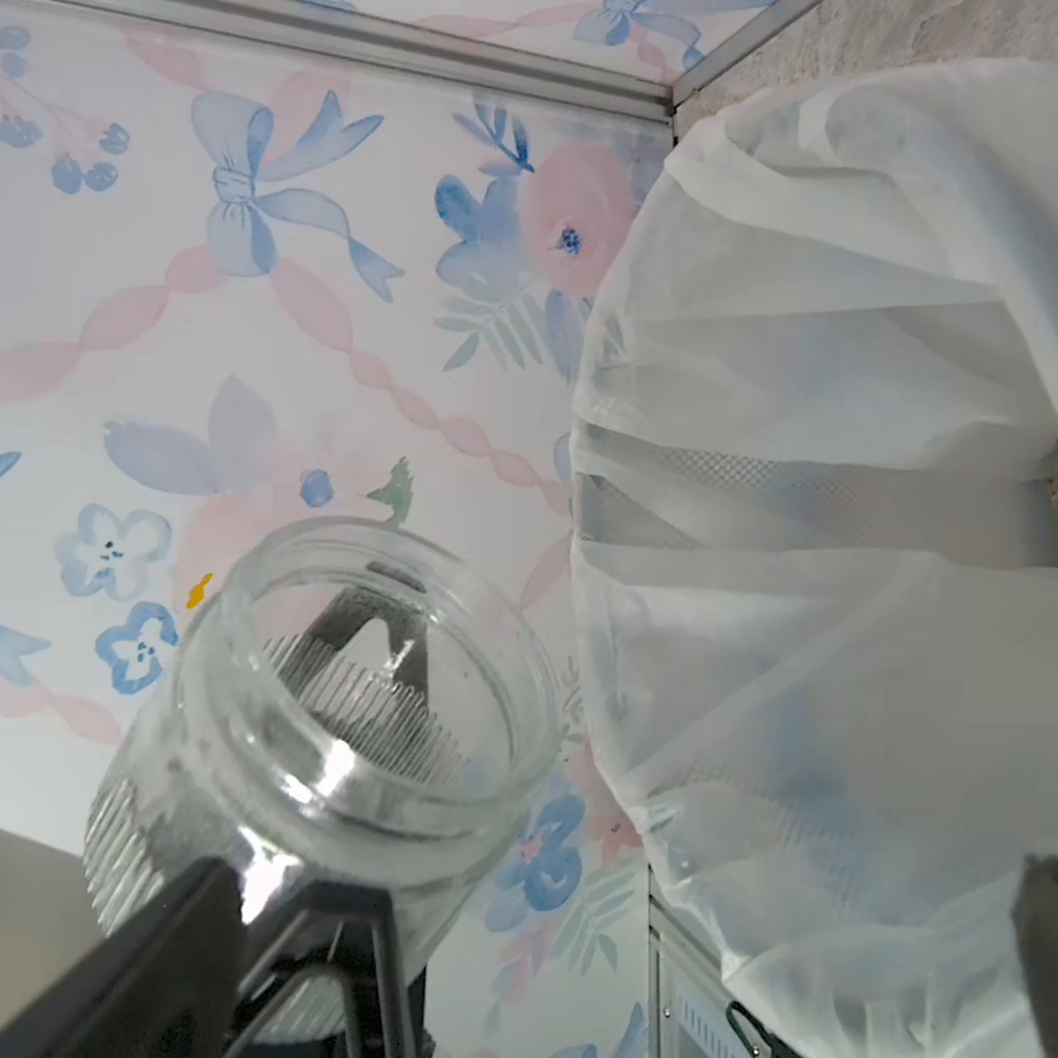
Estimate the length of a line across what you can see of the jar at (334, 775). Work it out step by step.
Physical span ≈ 6.8 cm
Edge pixels: (169, 679), (493, 867)
Span in pixels = √((493 - 169)² + (867 - 679)²) = 375 px
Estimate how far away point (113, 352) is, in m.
0.624
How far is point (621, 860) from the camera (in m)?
0.830
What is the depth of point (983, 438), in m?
0.356
